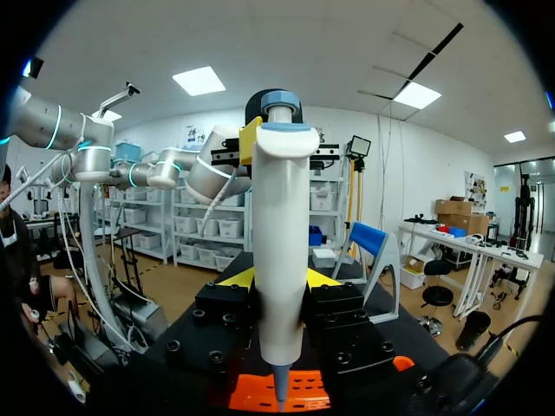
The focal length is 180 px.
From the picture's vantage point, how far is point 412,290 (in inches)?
66.20

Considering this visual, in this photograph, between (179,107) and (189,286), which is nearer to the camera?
(189,286)

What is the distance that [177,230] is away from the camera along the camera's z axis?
2333 mm

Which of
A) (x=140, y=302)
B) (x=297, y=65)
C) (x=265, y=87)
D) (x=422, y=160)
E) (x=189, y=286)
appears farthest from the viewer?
(x=422, y=160)

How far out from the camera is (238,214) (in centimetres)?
267.6

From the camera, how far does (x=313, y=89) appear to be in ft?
7.278

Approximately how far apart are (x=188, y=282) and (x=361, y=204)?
8.386 feet

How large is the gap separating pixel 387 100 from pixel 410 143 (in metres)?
1.006

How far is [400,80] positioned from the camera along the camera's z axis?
155.2 centimetres

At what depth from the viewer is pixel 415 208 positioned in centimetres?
262.7

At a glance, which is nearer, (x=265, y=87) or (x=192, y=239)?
(x=265, y=87)

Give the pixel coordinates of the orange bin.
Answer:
[303,394]

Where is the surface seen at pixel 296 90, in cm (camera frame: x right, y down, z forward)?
(21.3, -161.6, 228.7)

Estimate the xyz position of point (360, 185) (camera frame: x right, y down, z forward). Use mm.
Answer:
(1066, -223, 2308)

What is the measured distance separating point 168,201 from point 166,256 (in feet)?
2.909

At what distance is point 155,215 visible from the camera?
283.1 centimetres

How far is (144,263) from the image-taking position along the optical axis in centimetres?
213.7

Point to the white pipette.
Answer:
[277,261]

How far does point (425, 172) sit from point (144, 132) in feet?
18.766
